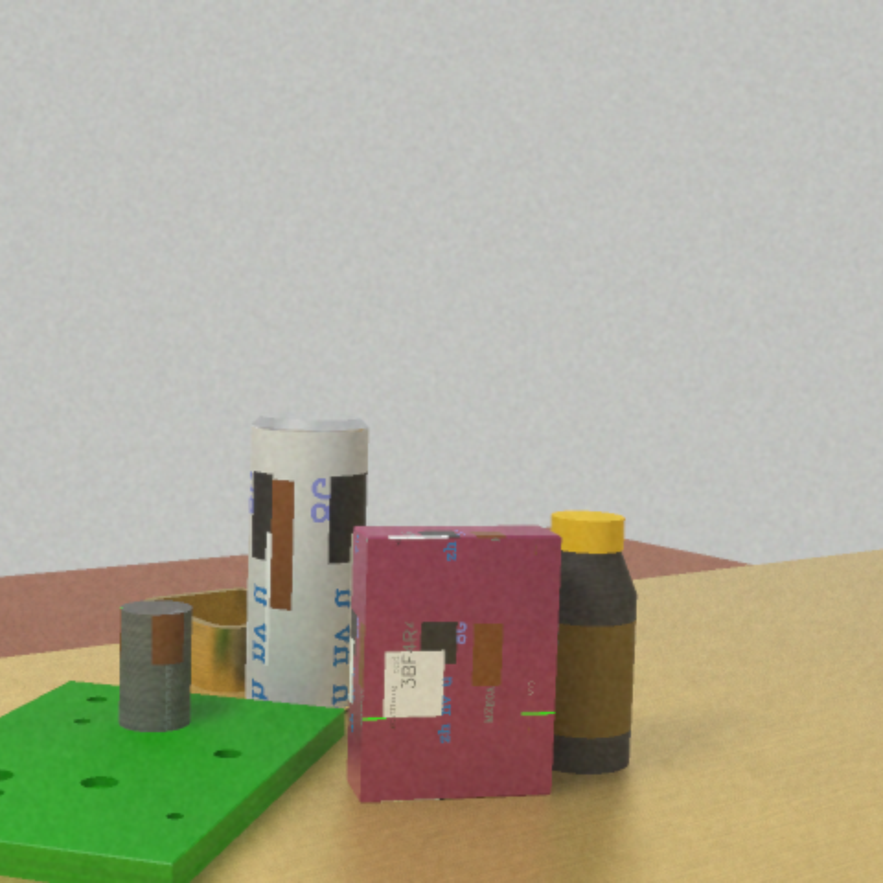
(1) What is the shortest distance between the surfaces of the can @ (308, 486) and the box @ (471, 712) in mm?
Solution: About 83 mm.
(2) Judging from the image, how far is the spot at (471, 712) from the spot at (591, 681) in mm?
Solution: About 61 mm.
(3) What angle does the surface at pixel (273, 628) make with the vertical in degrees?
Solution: About 0 degrees.
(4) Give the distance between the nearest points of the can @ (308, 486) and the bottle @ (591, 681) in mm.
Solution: About 88 mm.
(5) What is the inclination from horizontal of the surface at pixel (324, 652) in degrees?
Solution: About 90 degrees.
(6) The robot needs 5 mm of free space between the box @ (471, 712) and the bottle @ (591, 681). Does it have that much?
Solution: Yes.
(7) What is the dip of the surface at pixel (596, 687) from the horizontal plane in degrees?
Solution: About 90 degrees.
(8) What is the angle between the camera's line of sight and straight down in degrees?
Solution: About 85 degrees.
